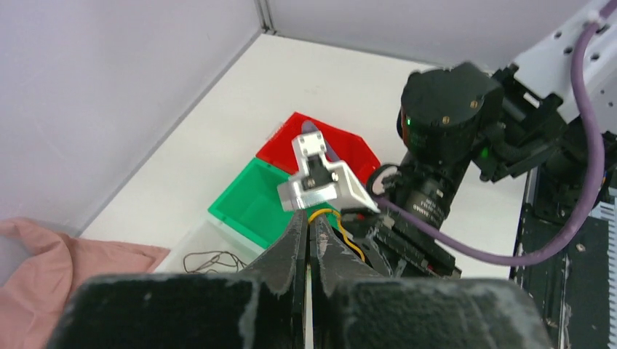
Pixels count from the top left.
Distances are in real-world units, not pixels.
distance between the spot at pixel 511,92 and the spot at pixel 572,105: 0.045 metres
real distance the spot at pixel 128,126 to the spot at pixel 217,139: 0.179 metres
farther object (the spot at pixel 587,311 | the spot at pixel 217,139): The spot at pixel 217,139
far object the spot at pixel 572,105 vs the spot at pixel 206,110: The spot at pixel 206,110
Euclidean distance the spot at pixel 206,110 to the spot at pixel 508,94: 0.636 metres
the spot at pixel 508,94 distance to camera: 0.271 metres
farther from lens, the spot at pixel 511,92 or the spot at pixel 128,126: The spot at pixel 128,126
